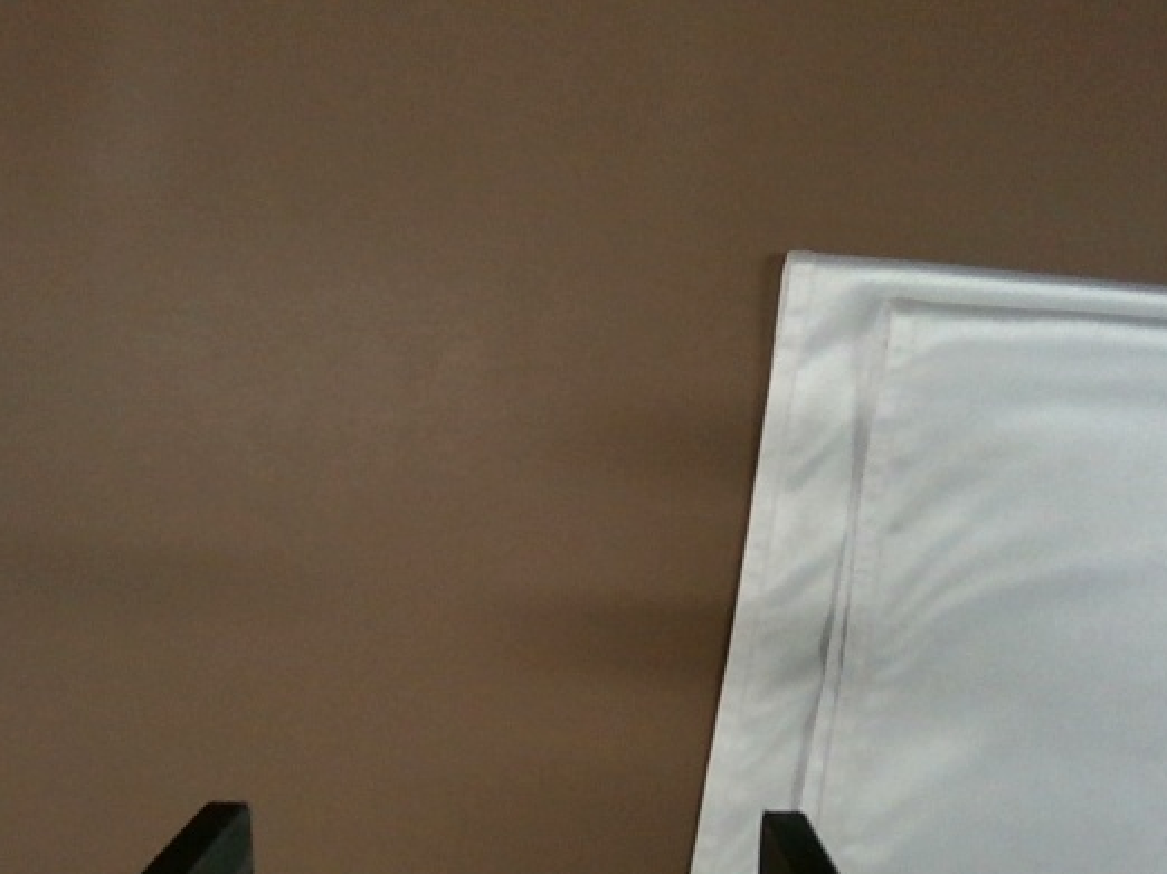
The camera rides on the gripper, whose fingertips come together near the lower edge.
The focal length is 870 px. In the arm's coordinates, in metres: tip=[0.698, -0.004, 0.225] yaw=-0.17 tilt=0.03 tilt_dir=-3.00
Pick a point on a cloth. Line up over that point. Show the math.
Cloth: at (998, 649)
Spot straight below the gripper: (552, 616)
Error right in the image ~ 0.195 m
Error up in the image ~ -0.018 m
Image right, in the arm's axes = (cos(yaw), sin(yaw)) = (cos(-0.17), sin(-0.17)) = (0.986, -0.169)
Image up, in the arm's axes = (-sin(yaw), cos(yaw)) = (0.169, 0.986)
Move = error right * image right + error up * image up = 0.195 * (0.986, -0.169) + (-0.018) * (0.169, 0.986) = (0.189, -0.051) m
Target = tip + move = (0.698, -0.004) + (0.189, -0.051) = (0.887, -0.055) m
Length of the move = sqrt(0.189**2 + (-0.051)**2) = 0.196 m
Lined up before the move (within 0.02 m)? 0.196 >= 0.02, so no
